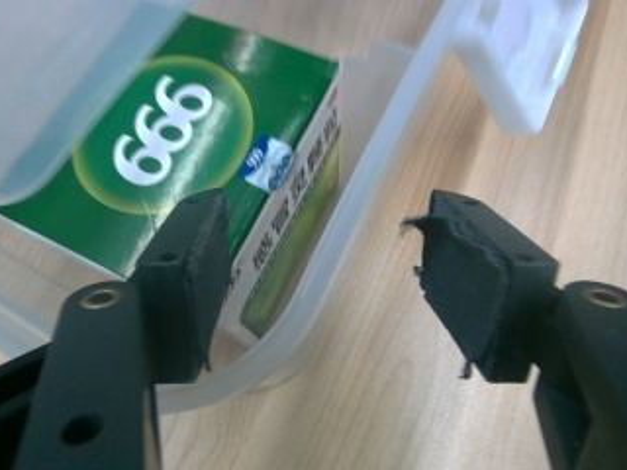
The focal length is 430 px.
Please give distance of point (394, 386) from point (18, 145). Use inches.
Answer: 8.7 in.
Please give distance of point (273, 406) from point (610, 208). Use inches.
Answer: 6.6 in.
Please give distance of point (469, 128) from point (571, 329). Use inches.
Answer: 6.3 in.
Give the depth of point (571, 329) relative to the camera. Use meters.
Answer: 0.069 m.
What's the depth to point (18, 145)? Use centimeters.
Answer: 21.9 cm.
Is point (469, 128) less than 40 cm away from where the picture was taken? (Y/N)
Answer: Y.
